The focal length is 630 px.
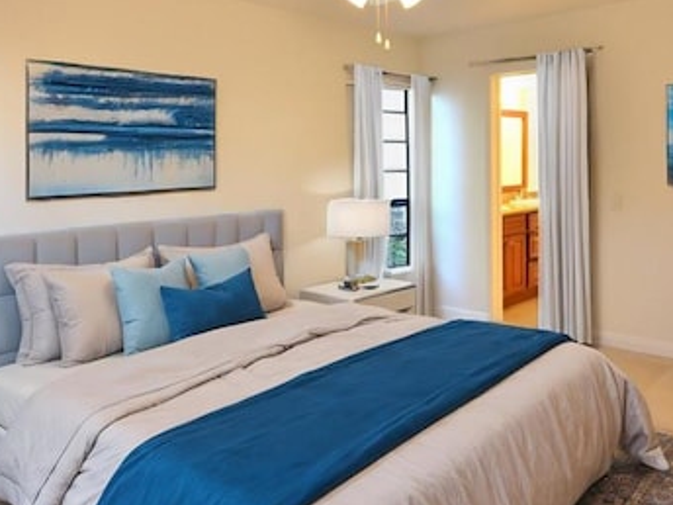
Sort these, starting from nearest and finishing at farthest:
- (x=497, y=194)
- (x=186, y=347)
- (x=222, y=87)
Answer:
(x=186, y=347), (x=222, y=87), (x=497, y=194)

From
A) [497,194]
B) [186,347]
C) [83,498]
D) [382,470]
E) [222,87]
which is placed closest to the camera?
[382,470]

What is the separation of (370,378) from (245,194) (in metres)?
2.25

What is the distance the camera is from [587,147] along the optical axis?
15.2 ft

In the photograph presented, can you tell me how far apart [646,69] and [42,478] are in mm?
4376

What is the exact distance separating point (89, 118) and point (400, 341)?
2131 millimetres

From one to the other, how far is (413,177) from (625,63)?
6.43 ft

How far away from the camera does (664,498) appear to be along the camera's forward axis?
2.64 meters

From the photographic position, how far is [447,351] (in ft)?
9.01

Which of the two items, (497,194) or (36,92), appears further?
(497,194)

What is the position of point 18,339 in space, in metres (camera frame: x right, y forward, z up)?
(-1.58, 3.29, -0.43)

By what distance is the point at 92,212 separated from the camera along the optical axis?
3641 millimetres

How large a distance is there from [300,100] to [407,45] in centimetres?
142

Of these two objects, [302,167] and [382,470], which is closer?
[382,470]

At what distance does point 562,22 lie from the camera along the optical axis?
470 cm

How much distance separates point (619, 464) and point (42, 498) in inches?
96.4

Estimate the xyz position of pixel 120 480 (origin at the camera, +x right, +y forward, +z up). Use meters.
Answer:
(-0.64, 1.97, -0.68)

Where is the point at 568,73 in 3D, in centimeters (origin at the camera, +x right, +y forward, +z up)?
(176, 460, 136)

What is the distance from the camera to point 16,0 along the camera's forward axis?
3.26 metres

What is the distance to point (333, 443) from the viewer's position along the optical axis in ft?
6.31

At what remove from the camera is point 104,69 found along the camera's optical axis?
3.60 m

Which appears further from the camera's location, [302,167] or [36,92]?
[302,167]

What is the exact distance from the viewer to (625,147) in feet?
14.9
